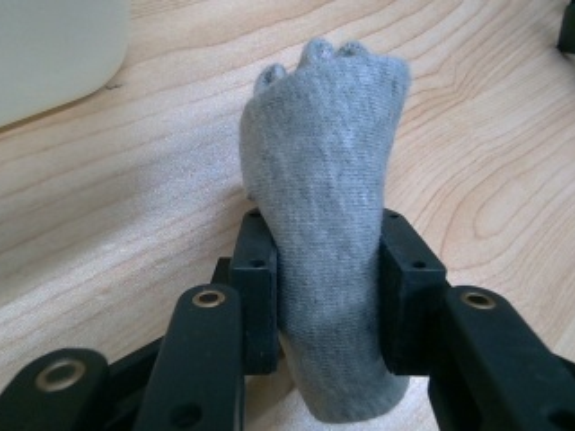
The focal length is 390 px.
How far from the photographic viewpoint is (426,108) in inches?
6.42

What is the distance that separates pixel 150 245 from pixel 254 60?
7.9 centimetres

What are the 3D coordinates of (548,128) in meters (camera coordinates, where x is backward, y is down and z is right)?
(-0.186, -0.042, 0.125)

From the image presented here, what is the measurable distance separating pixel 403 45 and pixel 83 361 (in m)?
0.173

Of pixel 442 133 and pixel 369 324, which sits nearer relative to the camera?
pixel 369 324

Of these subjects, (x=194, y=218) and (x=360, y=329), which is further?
(x=194, y=218)

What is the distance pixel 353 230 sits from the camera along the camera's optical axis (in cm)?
8.0

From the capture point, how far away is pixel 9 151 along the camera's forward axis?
10.3 centimetres

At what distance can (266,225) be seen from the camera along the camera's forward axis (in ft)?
0.302

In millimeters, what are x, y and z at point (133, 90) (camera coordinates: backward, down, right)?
(-122, -39, -49)

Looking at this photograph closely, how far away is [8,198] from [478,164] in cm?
16.4

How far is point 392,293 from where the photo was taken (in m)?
0.078

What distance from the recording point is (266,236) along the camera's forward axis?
0.287 feet

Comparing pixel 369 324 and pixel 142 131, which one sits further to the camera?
pixel 142 131

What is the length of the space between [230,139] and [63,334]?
2.88 inches

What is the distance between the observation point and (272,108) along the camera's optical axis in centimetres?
7.9

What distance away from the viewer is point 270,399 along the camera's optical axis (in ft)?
0.316

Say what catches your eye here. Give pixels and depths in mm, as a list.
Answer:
- grey sock (324, 180): 78 mm
